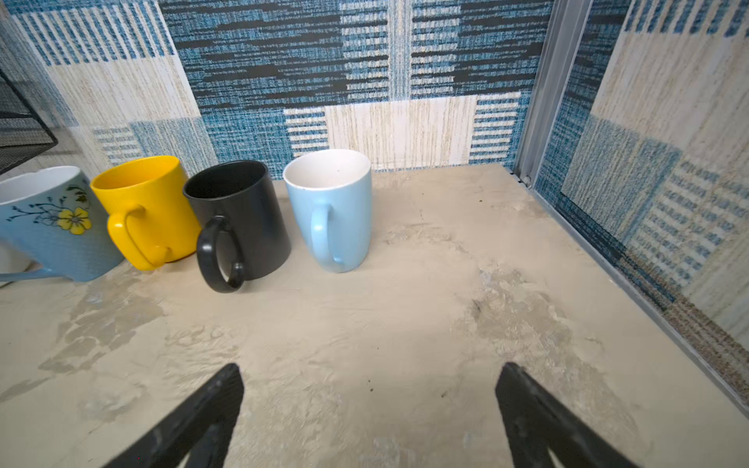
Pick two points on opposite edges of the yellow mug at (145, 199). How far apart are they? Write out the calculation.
Actual size ≈ 12.1 cm
Edge pixels: (131, 161), (169, 261)
Apparent size = sqrt((169 - 131)^2 + (261 - 161)^2) = 107 px
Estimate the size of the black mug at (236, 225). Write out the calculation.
Actual size ≈ 12.2 cm
Edge pixels: (218, 165), (252, 278)
Apparent size = sqrt((252 - 218)^2 + (278 - 165)^2) = 118 px
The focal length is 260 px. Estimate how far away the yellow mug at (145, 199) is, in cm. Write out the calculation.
Depth = focal length * actual size / apparent size = 260 * 12.1 / 107 = 29.4 cm
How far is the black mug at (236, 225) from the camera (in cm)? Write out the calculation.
Depth = focal length * actual size / apparent size = 260 * 12.2 / 118 = 26.9 cm
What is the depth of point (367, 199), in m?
0.25
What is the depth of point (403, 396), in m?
0.19
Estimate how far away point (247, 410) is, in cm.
19.2
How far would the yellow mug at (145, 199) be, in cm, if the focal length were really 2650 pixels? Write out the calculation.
Depth = focal length * actual size / apparent size = 2650 * 12.1 / 107 = 299.7 cm
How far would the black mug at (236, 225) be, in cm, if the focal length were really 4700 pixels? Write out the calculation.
Depth = focal length * actual size / apparent size = 4700 * 12.2 / 118 = 485.9 cm
